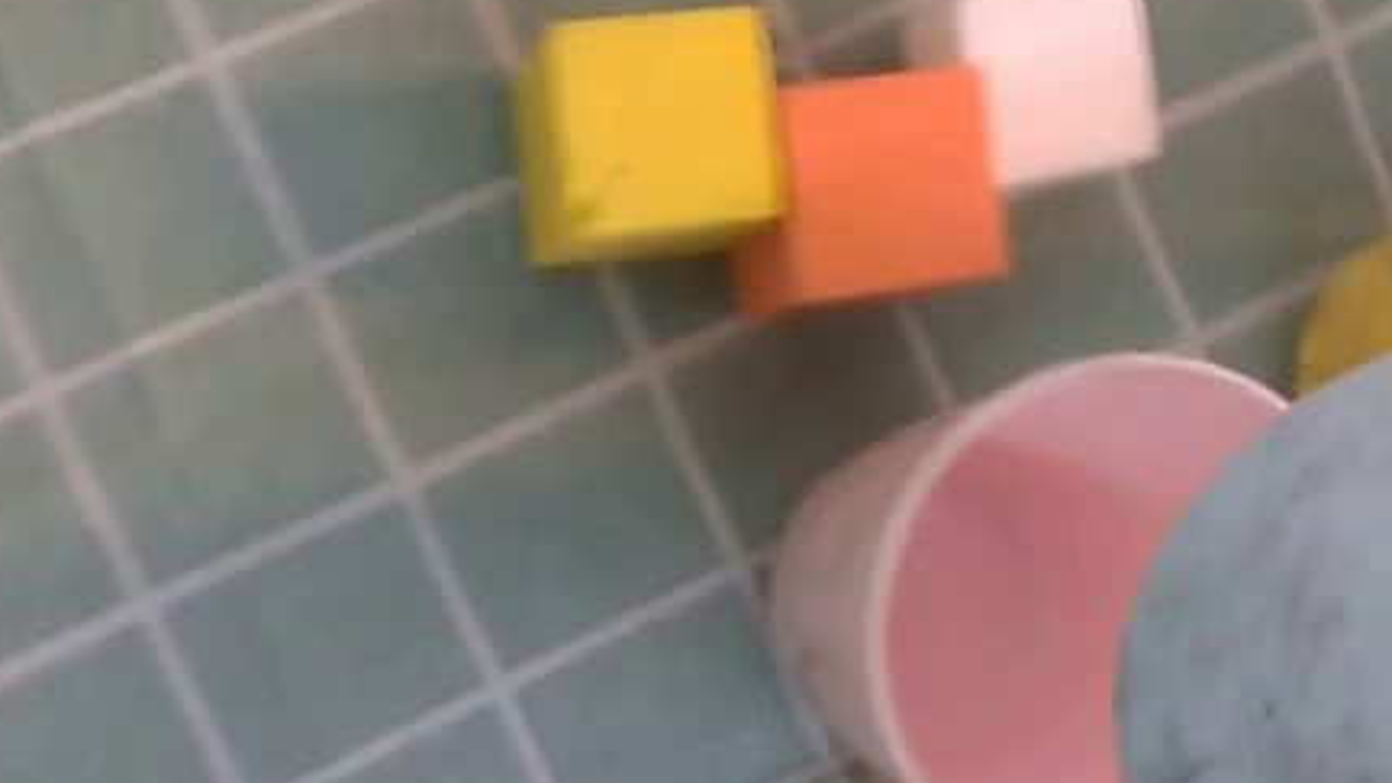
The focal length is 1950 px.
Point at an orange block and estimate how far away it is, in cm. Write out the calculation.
Pixel: (897, 211)
Endpoints: (843, 81), (877, 294)
Apparent size = sqrt((877 - 843)^2 + (294 - 81)^2) = 216 px
Physical size: about 3.4 cm
Distance = focal length * physical size / apparent size = 1950 * 3.4 / 216 = 30.7 cm
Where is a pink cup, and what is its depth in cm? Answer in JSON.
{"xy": [961, 571], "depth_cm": 33.6}
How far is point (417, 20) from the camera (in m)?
0.341
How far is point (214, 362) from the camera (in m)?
0.332
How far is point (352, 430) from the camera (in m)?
0.335
